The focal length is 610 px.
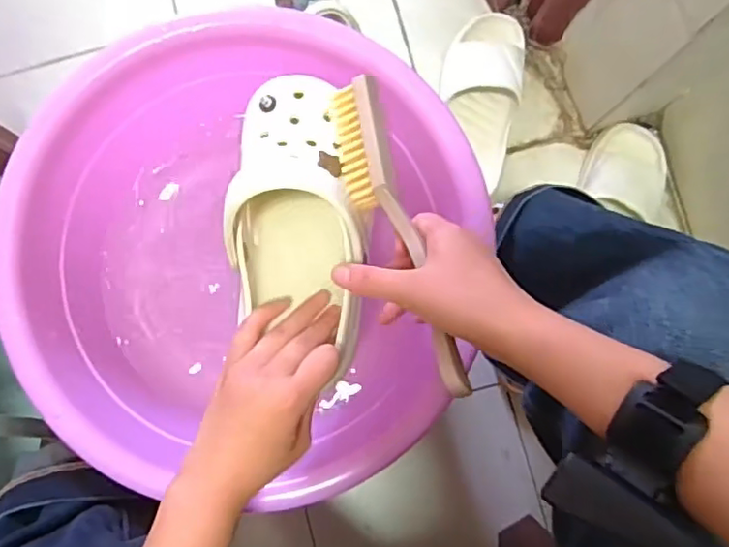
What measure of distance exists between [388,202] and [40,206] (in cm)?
30.7

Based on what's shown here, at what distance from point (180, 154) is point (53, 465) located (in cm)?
33.0

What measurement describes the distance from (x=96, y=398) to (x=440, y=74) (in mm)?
608

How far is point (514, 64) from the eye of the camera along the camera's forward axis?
2.721 feet

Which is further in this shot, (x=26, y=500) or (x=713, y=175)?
(x=713, y=175)

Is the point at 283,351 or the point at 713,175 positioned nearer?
the point at 283,351

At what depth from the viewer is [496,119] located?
2.710 feet

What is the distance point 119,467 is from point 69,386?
0.266 ft

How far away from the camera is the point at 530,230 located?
61.4cm

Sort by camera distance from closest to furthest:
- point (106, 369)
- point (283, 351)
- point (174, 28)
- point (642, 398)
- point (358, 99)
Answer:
1. point (642, 398)
2. point (283, 351)
3. point (358, 99)
4. point (174, 28)
5. point (106, 369)

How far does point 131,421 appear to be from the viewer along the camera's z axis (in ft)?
1.73

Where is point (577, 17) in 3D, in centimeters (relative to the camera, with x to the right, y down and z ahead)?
(26.4, -31.9, 79.4)

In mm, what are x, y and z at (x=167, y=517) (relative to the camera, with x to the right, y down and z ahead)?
(-120, 149, 363)

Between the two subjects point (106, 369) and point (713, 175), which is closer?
point (106, 369)

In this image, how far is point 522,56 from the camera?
846 millimetres

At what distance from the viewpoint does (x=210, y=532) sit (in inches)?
14.03

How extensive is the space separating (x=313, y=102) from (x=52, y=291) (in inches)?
11.28

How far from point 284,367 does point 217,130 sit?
359 millimetres

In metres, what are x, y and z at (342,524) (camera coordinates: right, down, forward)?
(-0.031, 0.338, 0.817)

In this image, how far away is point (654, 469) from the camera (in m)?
0.32

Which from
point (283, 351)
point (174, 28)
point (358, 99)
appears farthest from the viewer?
point (174, 28)

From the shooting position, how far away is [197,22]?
52.6 cm

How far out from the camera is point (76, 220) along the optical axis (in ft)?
1.86
